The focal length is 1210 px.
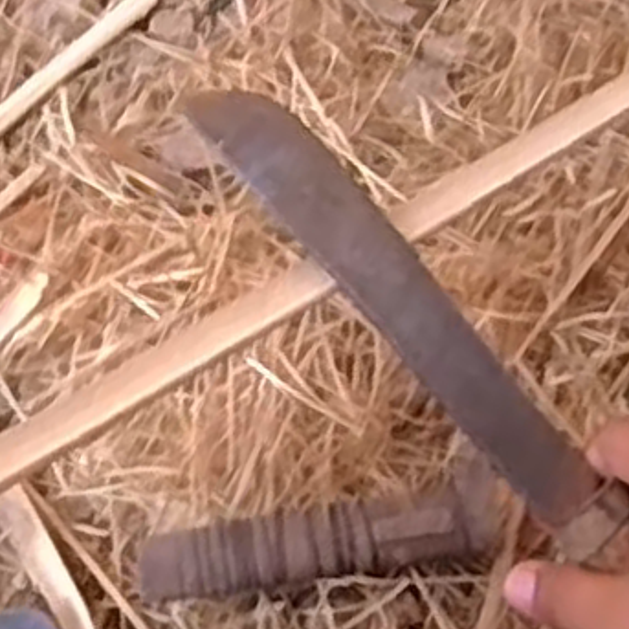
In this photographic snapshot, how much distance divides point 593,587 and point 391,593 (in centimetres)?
39.9

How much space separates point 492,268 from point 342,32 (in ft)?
0.899

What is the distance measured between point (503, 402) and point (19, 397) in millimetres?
516

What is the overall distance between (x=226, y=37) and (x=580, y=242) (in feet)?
1.178

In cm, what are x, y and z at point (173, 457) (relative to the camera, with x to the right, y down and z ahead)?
(-9.8, 9.9, 85.0)

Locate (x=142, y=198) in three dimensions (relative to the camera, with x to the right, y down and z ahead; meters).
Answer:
(-0.135, -0.091, 0.940)

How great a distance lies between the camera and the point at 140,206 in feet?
3.050

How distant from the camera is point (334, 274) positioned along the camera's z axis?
0.460m

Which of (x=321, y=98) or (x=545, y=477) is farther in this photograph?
(x=321, y=98)

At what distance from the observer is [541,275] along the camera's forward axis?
870mm

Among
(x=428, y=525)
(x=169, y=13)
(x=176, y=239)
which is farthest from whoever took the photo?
(x=169, y=13)

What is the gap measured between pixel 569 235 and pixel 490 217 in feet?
0.195

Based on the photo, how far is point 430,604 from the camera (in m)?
0.797

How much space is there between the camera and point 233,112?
480mm

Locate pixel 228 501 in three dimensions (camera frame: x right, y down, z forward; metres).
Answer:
(-0.057, 0.123, 0.814)

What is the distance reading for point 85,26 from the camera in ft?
3.504

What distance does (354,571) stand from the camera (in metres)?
0.790

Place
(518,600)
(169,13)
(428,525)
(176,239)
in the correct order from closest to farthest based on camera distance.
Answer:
(518,600) < (428,525) < (176,239) < (169,13)

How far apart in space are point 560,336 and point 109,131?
15.88 inches

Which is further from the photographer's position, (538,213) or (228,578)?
(538,213)

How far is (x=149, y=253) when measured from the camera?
882mm

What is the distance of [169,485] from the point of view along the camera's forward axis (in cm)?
84.0

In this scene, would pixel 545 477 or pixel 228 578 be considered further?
pixel 228 578
